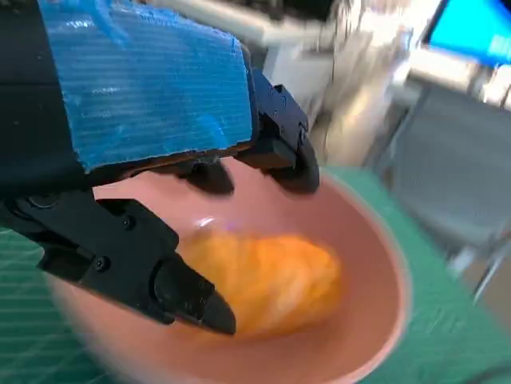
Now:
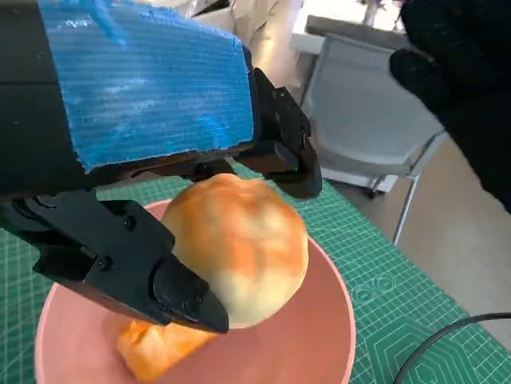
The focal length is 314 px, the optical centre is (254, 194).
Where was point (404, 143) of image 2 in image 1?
[491, 215]
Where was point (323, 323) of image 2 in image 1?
[375, 301]
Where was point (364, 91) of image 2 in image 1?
[456, 148]
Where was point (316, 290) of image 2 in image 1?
[373, 269]
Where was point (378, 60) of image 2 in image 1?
[479, 118]
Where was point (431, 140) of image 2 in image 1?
out of view
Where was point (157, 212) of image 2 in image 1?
hidden
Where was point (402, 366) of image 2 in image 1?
out of view
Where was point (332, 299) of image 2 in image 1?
[392, 278]
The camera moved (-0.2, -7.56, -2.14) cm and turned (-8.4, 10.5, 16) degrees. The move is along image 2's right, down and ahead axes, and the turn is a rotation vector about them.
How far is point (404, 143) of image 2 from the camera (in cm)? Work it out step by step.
In image 1: (491, 215)
Lens distortion: small
Corrected for the turn = (491, 215) rotated by (8.4, -10.5, -16) degrees = (405, 117)
Disparity in y = 117 - 143 = -26 px
Pixels from centre = 117 - 194 = -77 px
Depth = (focal length * move down - pixels from centre * move ahead) / disparity = (314 * (-7.56) - (-77) * (-2.14)) / (-26) = (-2373.84 - 164.78) / (-26) = -2538.62 / (-26) = 97.6 cm
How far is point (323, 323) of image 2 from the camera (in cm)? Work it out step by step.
In image 1: (375, 301)
Lens distortion: small
Corrected for the turn = (375, 301) rotated by (8.4, -10.5, -16) degrees = (327, 221)
Disparity in y = 221 - 323 = -102 px
Pixels from centre = 221 - 194 = 27 px
Depth = (focal length * move down - pixels from centre * move ahead) / disparity = (314 * (-7.56) - 27 * (-2.14)) / (-102) = (-2373.84 - (-57.78)) / (-102) = -2316.06 / (-102) = 22.7 cm
